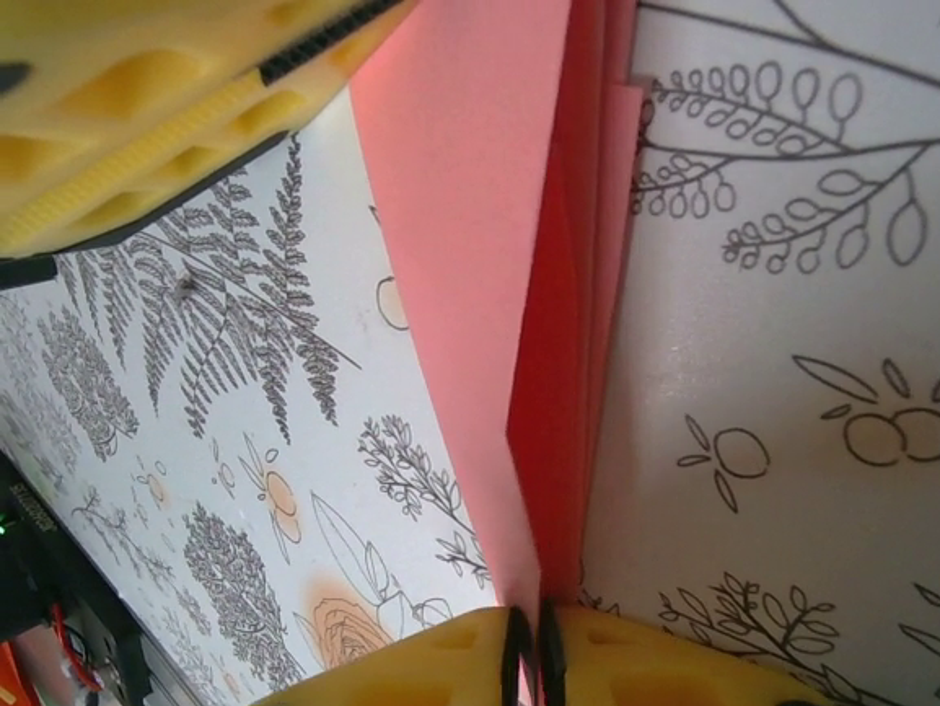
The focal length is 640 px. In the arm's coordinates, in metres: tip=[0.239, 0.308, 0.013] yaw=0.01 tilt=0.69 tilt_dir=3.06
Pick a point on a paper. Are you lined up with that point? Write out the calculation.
Paper: at (820, 480)
Spot straight below the gripper: (534, 633)
Offset right in the image ≈ 0.034 m
Offset up in the image ≈ 0.037 m
Image right, in the arm's axes = (cos(yaw), sin(yaw)) = (cos(0.01), sin(0.01)) = (1.000, 0.010)
Image up, in the arm's axes = (-sin(yaw), cos(yaw)) = (-0.010, 1.000)
Move = offset right × image right + offset up × image up = 0.034 × (1.000, 0.010) + 0.037 × (-0.010, 1.000) = (0.034, 0.037) m
Goal = tip + move = (0.239, 0.308) + (0.034, 0.037) = (0.273, 0.345) m
Length of the move = √(0.034² + 0.037²) = 0.050 m
Lined up (within 0.02 m)? 0.050 ≥ 0.02, so no
